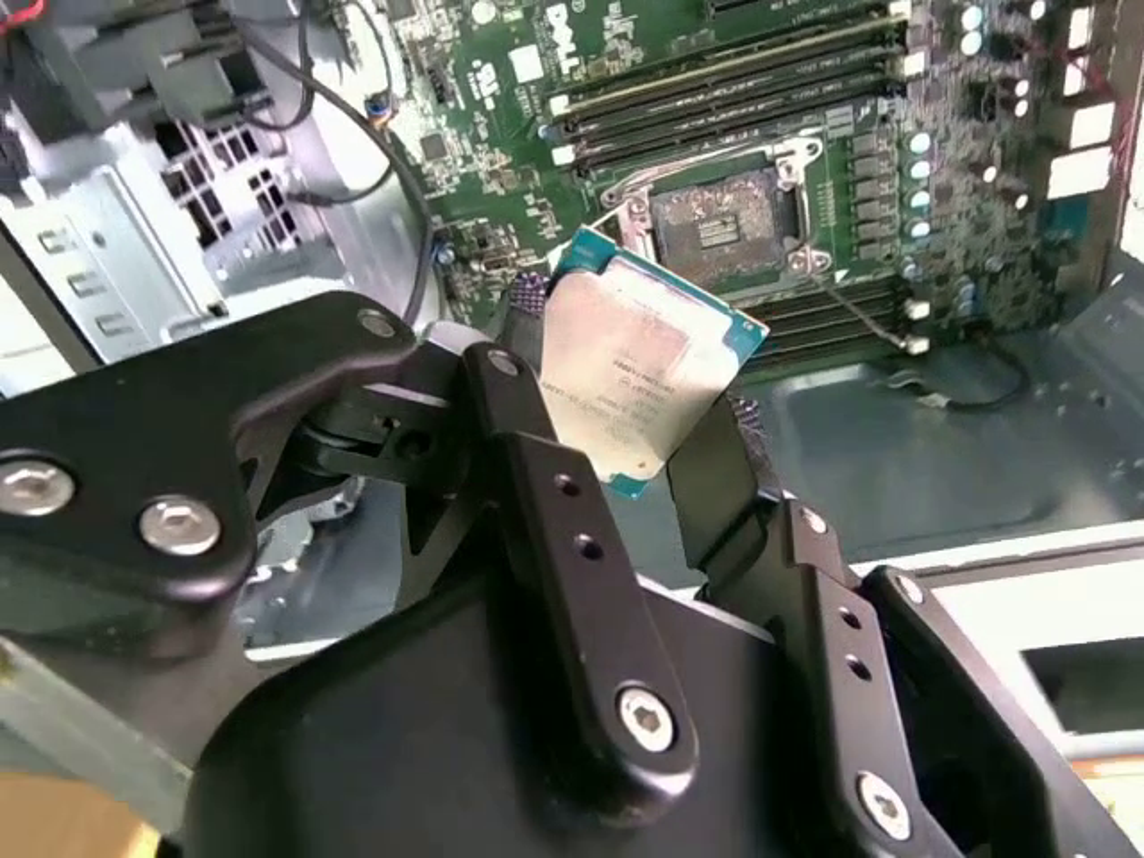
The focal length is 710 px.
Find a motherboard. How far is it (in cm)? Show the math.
Pixel: (783, 151)
Opposite edges: (424, 180), (1107, 180)
Size in pixels = 1107 - 424 = 683 px
Physical size ~ 29.8 cm
Distance = focal length * physical size / size in pixels = 710 * 29.8 / 683 = 31.0 cm
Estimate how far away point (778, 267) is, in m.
0.351
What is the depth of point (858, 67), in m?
0.299
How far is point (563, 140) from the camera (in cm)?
31.2
